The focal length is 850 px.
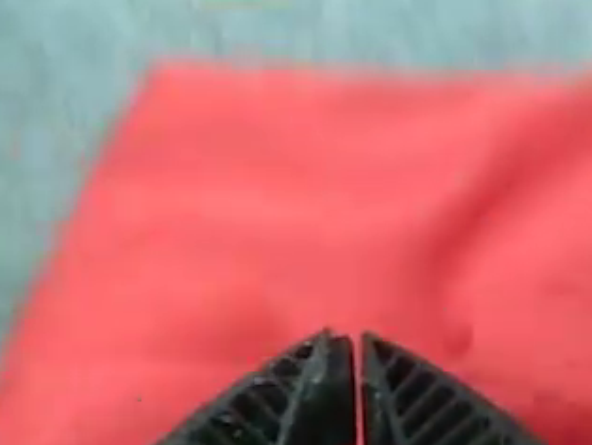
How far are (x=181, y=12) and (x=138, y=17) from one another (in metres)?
0.010

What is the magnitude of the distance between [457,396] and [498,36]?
122 millimetres

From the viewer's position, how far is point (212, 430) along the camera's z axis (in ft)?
0.353

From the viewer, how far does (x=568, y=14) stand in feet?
0.683

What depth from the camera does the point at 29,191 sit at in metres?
0.199

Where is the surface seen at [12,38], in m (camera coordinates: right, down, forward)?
(-0.066, -0.043, 0.214)

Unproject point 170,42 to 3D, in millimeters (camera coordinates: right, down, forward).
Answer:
(-29, -43, 212)

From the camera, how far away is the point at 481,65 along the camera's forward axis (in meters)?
0.205

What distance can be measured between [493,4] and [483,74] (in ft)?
0.066

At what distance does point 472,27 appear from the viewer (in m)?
0.208

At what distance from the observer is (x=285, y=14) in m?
0.212

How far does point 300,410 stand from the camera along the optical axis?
0.374 ft

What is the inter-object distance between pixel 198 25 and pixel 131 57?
18mm

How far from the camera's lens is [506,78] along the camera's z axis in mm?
200

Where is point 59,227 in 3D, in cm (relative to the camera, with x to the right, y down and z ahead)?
(-5.1, 0.1, 19.5)

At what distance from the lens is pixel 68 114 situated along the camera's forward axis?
20.6cm
